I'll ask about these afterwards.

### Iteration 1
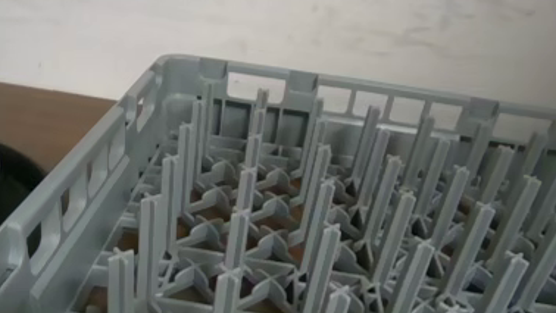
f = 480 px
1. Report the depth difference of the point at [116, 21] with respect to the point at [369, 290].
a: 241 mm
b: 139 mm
a
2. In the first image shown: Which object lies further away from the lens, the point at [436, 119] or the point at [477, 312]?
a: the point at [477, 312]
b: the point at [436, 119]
b

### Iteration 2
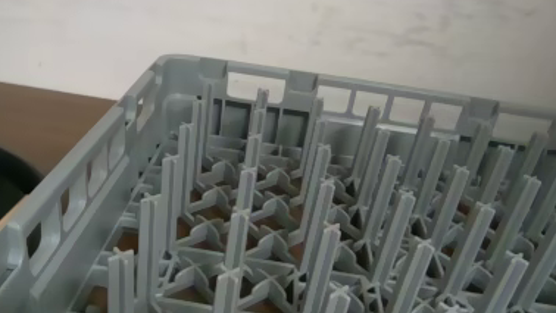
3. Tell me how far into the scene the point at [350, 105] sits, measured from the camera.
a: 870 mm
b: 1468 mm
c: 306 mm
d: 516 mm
d
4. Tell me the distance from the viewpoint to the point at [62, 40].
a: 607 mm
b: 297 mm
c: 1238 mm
a

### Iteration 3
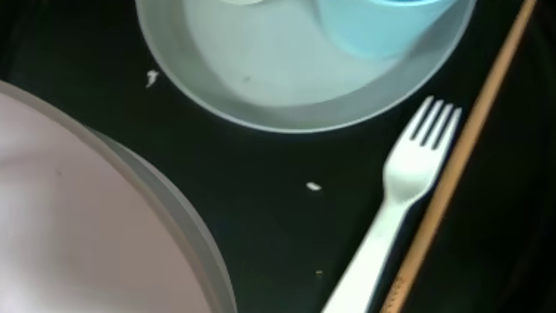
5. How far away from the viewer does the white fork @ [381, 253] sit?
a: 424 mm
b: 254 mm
b

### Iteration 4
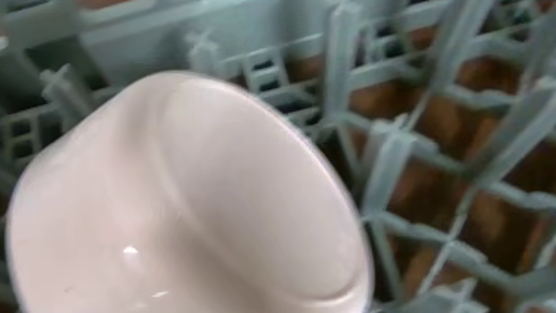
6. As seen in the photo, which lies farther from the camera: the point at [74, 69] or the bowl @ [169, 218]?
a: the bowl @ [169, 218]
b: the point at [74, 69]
b
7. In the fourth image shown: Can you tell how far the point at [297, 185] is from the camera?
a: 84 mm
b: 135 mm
b

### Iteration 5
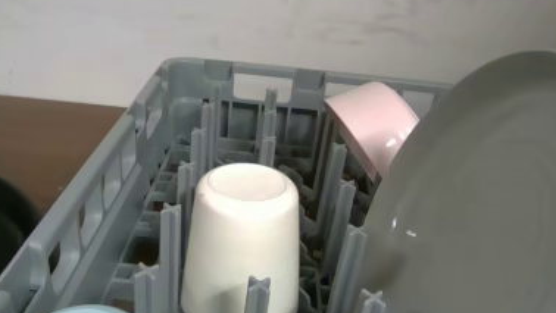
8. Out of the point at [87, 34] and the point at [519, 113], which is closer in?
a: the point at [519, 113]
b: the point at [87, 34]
a
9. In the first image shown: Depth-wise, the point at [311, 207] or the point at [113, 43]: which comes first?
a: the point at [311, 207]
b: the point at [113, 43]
a
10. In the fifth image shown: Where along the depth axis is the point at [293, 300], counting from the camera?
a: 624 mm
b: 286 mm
b
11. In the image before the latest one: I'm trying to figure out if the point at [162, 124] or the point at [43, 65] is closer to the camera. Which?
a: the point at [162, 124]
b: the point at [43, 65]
a
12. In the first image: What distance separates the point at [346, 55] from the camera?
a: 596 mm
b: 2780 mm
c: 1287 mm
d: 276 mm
a
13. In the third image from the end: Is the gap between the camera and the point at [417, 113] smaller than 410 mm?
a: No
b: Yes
b
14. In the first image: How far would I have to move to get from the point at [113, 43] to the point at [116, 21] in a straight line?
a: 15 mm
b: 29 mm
b
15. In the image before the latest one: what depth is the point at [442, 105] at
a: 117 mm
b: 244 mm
b
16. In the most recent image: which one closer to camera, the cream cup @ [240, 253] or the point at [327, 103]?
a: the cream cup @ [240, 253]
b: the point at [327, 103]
a
